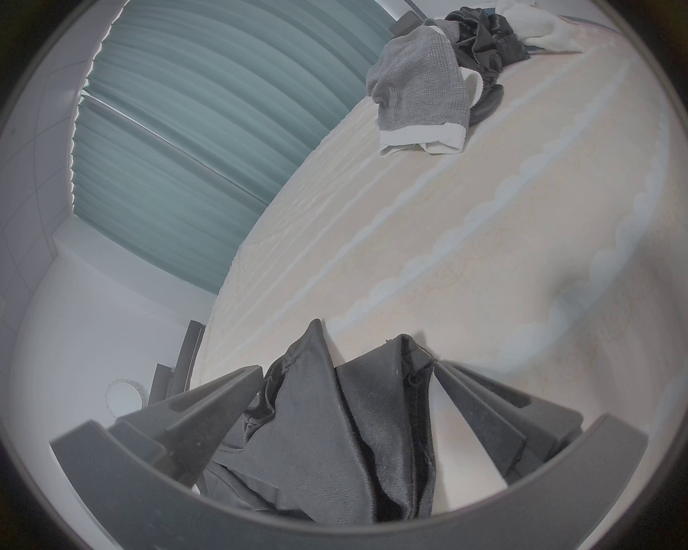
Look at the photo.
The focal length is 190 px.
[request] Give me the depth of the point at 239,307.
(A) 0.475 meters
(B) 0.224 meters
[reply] (A)
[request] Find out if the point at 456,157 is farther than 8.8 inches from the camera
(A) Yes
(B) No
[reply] (B)
